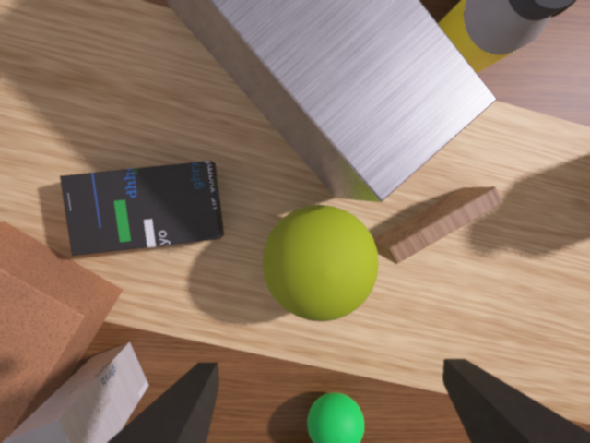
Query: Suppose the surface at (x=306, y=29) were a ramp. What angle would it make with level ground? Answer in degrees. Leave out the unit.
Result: 0
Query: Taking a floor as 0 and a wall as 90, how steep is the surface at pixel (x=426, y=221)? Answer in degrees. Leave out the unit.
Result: 88
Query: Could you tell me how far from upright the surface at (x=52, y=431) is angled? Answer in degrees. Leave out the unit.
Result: 90
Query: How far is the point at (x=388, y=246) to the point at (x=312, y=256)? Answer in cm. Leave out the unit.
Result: 6
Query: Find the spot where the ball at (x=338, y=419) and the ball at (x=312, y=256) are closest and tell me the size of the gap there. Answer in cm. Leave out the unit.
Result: 6
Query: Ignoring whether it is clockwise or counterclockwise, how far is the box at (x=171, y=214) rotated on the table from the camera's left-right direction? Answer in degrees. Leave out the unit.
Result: 6
